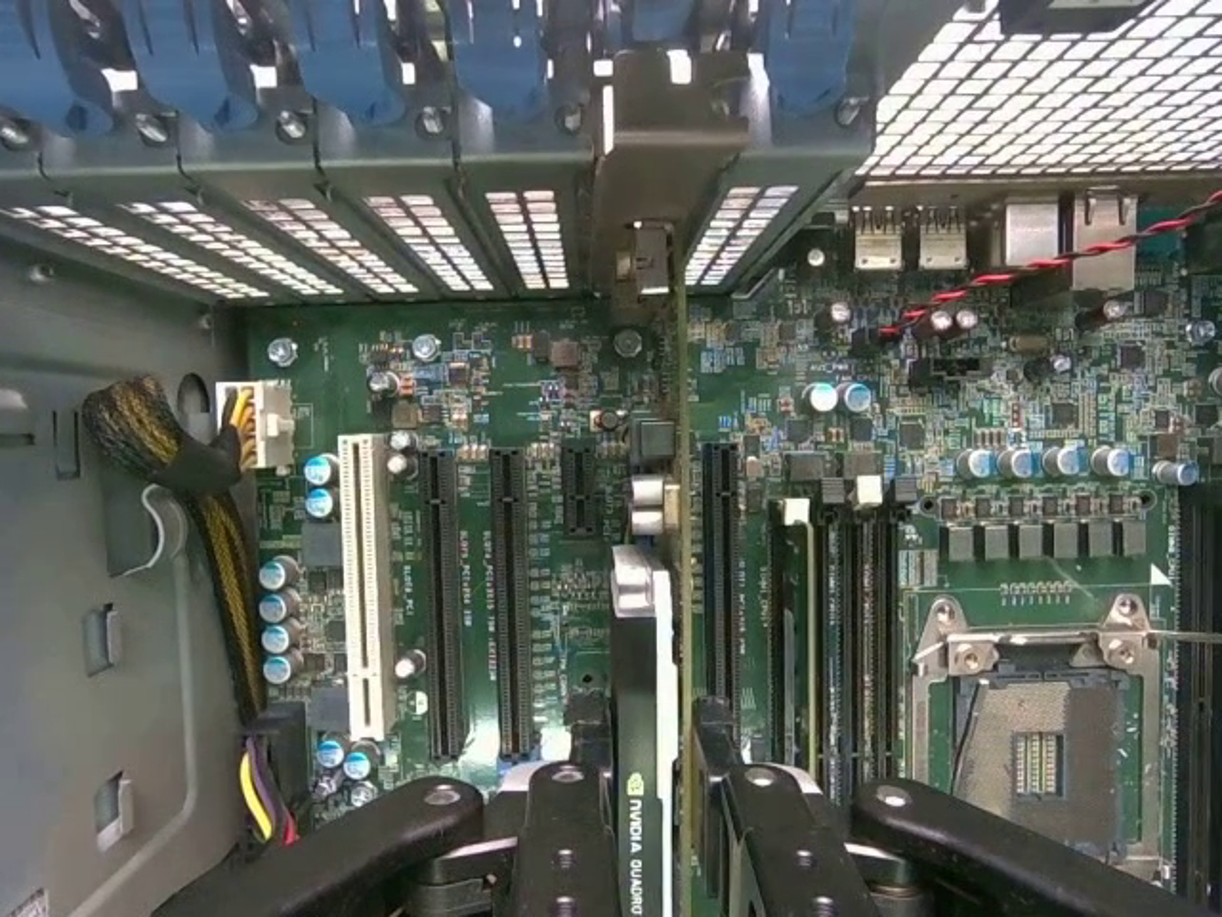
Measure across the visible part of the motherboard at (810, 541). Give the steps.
Real size ≈ 27.7 cm
Endpoints: (258, 507), (1182, 565)
Size in pixels = √((1182 − 258)² + (565 − 507)²) = 926 px
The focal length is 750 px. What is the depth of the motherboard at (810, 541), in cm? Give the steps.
Distance = focal length × real size / size in pixels = 750 × 27.7 / 926 = 22.4 cm
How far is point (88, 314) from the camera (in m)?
0.16
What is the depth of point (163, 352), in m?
0.19
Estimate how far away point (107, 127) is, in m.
0.11
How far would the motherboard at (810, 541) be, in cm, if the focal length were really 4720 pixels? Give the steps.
Distance = focal length × real size / size in pixels = 4720 × 27.7 / 926 = 141.2 cm
